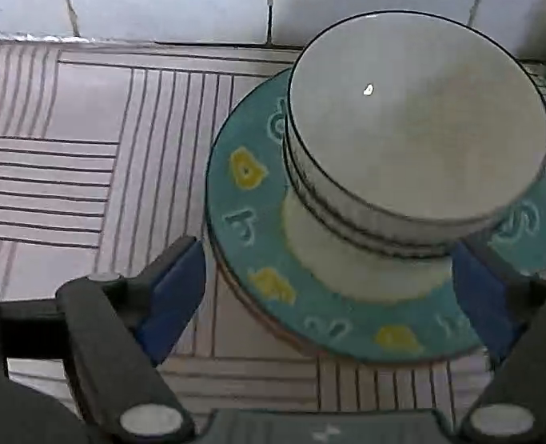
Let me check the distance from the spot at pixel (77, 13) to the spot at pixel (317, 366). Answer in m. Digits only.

0.299

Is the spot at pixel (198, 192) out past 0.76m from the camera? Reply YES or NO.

NO

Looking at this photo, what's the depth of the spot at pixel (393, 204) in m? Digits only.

0.234

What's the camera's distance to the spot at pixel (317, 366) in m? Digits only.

0.318

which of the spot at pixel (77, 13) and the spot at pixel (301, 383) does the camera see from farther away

spot at pixel (77, 13)

